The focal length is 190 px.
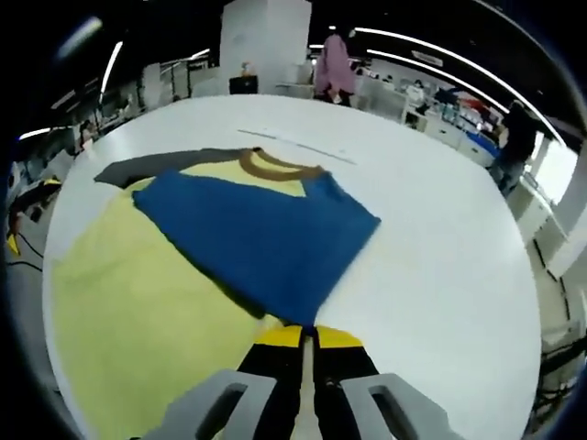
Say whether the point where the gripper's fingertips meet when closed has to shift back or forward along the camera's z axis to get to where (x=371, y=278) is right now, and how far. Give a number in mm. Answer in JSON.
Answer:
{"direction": "forward", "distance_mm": 36}

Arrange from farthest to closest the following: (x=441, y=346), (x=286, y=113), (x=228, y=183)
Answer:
(x=286, y=113) > (x=228, y=183) > (x=441, y=346)

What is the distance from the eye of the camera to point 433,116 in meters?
1.548

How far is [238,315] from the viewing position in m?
0.125

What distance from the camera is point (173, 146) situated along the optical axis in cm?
34.5

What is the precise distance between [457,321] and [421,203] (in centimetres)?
18.4

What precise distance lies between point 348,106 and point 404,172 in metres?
1.618

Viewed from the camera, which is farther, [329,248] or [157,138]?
[157,138]

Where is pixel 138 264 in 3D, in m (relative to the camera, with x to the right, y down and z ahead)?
(-0.161, 0.028, 0.138)

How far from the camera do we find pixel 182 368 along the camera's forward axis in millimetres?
91

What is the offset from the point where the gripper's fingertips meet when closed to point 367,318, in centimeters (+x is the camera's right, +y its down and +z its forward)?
(3.8, 1.0, 1.1)

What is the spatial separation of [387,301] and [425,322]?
0.043 m

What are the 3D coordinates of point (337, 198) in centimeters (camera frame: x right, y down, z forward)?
(4.0, -4.5, 22.8)

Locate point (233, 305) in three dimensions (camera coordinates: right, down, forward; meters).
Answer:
(-0.052, 0.051, 0.130)

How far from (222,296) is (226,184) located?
0.143m

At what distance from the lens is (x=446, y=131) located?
139.5 centimetres

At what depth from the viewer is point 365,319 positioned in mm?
138

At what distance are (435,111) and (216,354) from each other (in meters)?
6.165

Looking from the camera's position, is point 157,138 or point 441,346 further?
point 157,138

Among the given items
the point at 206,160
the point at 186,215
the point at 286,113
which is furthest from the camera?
the point at 286,113

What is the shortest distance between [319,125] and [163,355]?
1.818 feet

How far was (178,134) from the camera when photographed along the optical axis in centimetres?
40.9

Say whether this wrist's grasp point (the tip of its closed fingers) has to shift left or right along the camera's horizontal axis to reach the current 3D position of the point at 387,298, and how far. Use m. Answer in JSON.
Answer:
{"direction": "right", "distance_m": 0.060}

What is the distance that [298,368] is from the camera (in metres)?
0.066

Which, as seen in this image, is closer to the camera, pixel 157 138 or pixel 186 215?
pixel 186 215

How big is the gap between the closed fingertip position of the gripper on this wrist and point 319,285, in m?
0.024

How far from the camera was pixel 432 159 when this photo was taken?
0.413m
